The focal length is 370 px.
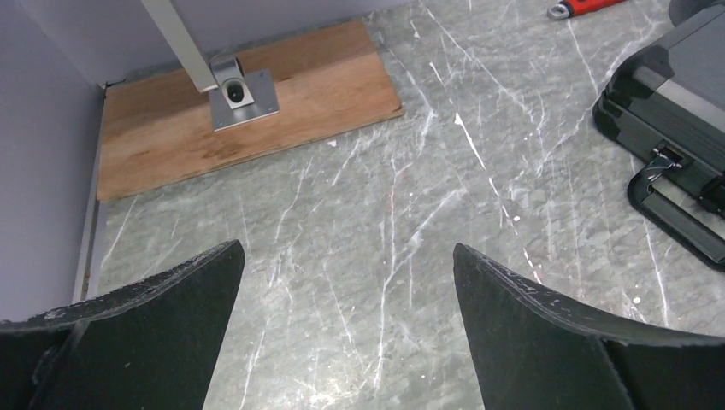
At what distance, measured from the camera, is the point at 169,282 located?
0.319ft

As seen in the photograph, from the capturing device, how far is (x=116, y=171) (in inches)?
20.45

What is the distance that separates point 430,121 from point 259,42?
347mm

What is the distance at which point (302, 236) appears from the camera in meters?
0.454

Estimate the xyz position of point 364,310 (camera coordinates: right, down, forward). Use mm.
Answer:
(3, 112, 402)

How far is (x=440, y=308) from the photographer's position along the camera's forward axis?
39.4 cm

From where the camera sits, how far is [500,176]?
0.464 metres

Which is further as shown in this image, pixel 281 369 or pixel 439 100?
pixel 439 100

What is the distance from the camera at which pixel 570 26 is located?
581mm

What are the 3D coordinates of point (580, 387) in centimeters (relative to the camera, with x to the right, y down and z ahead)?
(3.9, 3.2, 6.4)

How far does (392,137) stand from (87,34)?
513 millimetres

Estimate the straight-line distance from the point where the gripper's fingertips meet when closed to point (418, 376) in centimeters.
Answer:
27.0

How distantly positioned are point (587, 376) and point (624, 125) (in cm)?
48.3

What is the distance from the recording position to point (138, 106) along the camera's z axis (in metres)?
0.578

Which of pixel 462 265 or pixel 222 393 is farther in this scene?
pixel 222 393

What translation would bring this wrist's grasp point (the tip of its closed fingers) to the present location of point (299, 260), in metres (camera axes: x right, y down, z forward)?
(-0.067, 0.046, 0.289)

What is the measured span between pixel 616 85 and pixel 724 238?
202mm

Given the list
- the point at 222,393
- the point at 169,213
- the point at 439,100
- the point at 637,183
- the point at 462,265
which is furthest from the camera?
the point at 439,100

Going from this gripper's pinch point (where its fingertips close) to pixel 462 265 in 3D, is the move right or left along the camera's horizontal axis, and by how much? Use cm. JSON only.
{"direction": "right", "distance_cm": 4.3}

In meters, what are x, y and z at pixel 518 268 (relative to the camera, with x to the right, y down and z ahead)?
(0.173, 0.068, 0.406)

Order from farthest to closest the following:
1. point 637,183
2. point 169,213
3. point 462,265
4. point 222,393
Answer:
1. point 169,213
2. point 637,183
3. point 222,393
4. point 462,265

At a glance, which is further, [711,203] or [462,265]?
[711,203]

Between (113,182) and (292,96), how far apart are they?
280mm

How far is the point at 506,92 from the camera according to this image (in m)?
0.529

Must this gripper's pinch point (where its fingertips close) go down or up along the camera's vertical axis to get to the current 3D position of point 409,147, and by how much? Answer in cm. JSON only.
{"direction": "up", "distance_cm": 9.9}

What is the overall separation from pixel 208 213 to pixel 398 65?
0.361m

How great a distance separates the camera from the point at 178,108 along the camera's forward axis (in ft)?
1.856
